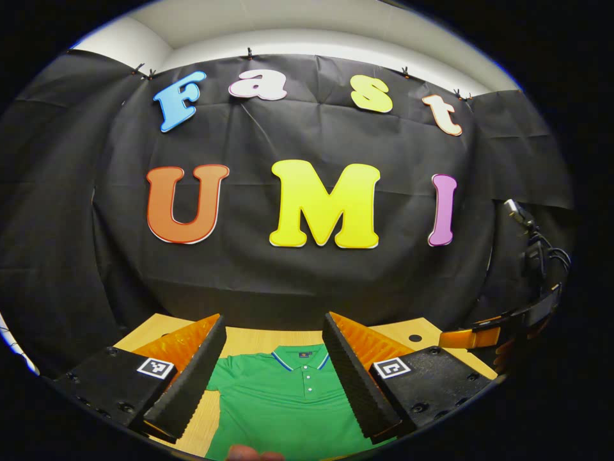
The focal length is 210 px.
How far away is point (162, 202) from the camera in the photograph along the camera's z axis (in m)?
0.56

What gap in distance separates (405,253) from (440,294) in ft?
1.09

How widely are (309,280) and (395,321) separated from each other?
422 mm

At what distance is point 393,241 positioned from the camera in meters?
0.66

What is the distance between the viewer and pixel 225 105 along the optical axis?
584mm

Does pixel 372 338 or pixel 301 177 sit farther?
pixel 301 177

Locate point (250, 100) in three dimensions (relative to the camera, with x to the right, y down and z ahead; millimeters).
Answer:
(-189, -553, 594)

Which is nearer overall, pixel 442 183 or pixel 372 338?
pixel 372 338

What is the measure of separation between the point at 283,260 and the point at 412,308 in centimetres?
57.3

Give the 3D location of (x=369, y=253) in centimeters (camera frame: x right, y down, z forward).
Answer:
(20.9, 8.6, 65.5)

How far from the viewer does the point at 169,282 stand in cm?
58.1

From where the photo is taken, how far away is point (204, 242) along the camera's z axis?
1.952 feet

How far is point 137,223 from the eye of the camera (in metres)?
0.54

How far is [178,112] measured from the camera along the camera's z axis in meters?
0.56

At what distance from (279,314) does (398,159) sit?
761 millimetres

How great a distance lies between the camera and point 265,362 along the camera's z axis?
17.71 inches

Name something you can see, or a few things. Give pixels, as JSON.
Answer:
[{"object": "shirt", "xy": [281, 400]}]
